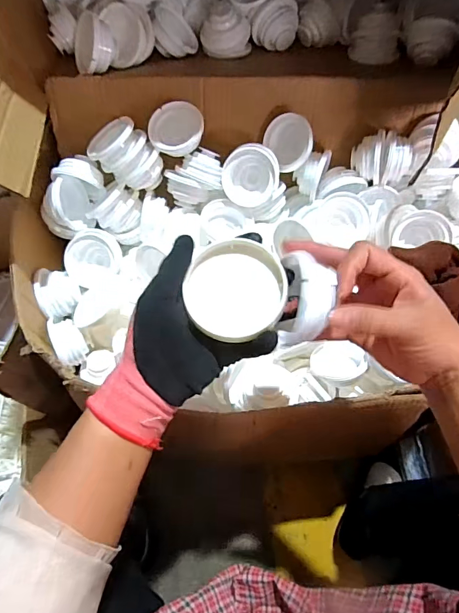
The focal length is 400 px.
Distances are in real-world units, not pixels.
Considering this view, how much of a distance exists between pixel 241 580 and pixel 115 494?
0.800 ft

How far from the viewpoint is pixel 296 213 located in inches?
23.75

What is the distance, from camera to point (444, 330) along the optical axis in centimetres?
27.8

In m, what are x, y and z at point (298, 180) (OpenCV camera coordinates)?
(0.100, -0.181, 0.587)

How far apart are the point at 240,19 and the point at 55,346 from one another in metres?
0.52

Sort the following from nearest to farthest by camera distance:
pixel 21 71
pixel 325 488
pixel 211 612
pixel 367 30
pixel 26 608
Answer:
pixel 26 608, pixel 211 612, pixel 21 71, pixel 367 30, pixel 325 488

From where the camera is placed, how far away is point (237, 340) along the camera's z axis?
0.31 m

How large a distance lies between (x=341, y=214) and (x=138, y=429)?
1.359 feet

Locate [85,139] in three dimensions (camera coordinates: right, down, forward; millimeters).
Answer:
(-206, -238, 583)

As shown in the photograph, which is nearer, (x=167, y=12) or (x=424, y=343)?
(x=424, y=343)

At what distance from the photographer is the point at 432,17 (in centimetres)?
55.5

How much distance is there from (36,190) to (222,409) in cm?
39.2

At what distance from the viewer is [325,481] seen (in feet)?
2.45

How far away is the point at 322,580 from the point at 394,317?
0.65 metres

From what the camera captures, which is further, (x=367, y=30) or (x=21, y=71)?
(x=367, y=30)

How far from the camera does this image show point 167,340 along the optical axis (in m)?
0.30

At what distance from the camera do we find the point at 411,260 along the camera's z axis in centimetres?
52.0

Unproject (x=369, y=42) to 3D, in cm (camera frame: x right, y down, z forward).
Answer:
(20.2, -38.1, 59.6)

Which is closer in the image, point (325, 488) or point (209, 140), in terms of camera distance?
point (209, 140)

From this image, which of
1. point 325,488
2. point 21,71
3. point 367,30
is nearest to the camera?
point 21,71

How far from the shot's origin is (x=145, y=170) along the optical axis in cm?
55.2

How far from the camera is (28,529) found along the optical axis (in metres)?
0.27

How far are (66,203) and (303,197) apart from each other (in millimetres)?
342
